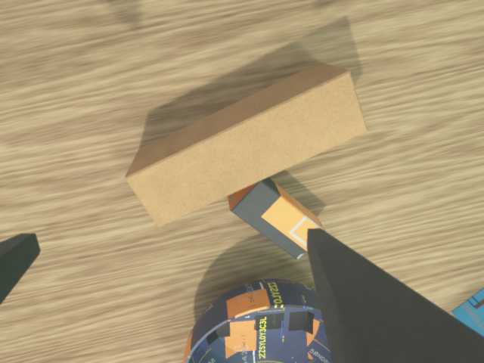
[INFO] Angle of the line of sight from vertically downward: 24°
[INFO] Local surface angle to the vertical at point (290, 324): 90°
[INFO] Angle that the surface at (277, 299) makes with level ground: 89°
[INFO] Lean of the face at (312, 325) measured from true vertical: 47°
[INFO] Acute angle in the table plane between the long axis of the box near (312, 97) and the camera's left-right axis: 24°
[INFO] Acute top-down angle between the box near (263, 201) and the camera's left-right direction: 42°
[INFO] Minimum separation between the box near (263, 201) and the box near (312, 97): 0.9 centimeters
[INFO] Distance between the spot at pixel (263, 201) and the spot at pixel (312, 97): 6.4 centimeters
